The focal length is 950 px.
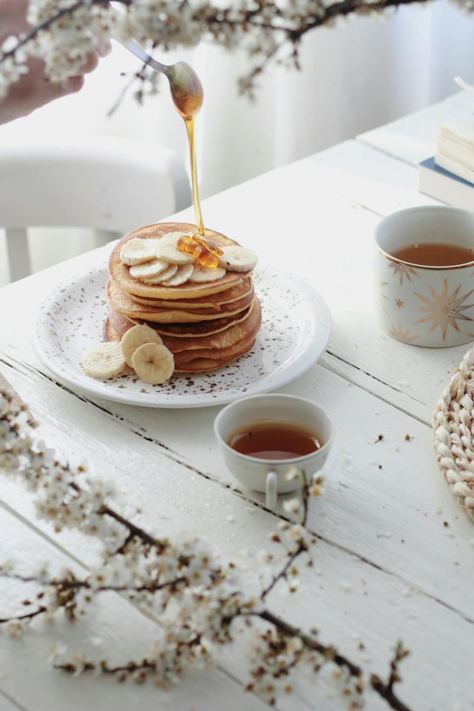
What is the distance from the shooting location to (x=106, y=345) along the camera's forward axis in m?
0.99

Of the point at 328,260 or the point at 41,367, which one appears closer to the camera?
the point at 41,367

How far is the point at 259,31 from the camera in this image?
480 millimetres

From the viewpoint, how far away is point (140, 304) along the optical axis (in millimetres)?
962

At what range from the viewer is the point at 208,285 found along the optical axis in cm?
94

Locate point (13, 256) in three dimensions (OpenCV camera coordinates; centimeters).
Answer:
(-37, -16, 155)

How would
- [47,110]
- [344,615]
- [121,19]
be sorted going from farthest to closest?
[47,110], [344,615], [121,19]

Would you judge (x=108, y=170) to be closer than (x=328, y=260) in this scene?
No

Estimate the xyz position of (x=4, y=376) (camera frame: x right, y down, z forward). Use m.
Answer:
(-0.24, 0.02, 0.99)

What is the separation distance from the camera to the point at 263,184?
137cm

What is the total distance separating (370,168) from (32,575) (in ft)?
2.90

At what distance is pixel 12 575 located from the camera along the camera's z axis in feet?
2.30

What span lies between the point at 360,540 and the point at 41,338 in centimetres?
41

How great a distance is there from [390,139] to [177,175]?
0.35m

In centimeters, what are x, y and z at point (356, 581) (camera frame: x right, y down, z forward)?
(9, 18, 75)

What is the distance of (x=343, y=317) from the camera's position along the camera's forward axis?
3.58ft

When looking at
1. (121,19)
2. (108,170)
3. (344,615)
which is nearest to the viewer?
(121,19)

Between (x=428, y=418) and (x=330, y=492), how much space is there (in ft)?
0.50

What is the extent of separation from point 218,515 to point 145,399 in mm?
151

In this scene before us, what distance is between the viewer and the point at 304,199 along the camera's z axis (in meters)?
1.33

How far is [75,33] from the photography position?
1.59 ft

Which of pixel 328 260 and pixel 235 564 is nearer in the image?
pixel 235 564

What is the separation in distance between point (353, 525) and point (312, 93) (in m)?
1.34
